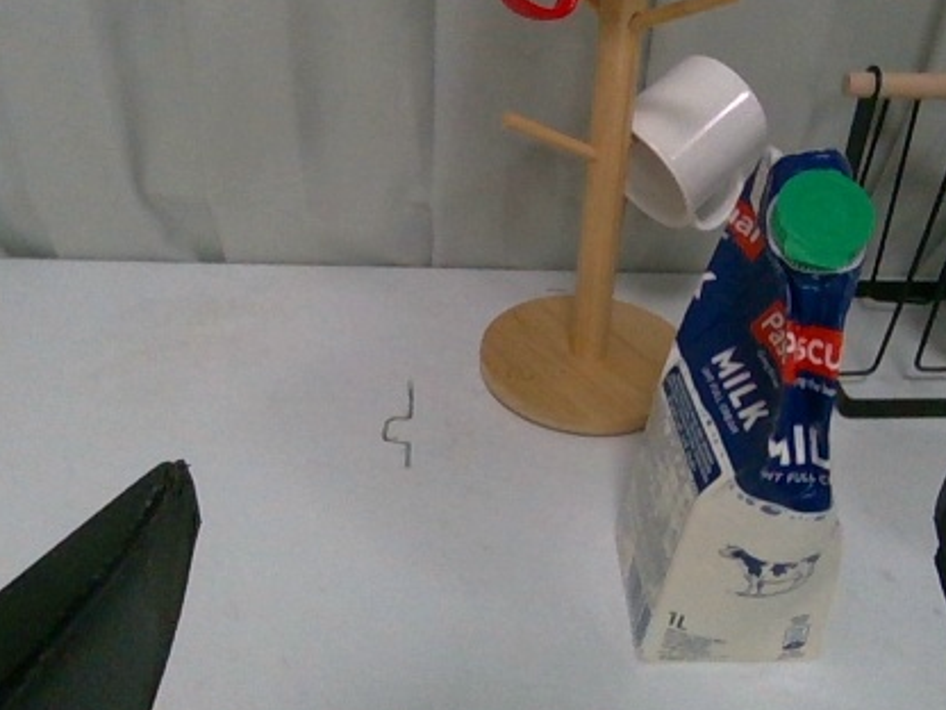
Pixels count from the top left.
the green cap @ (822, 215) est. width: 3.0 cm
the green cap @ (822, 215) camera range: 28.0 cm
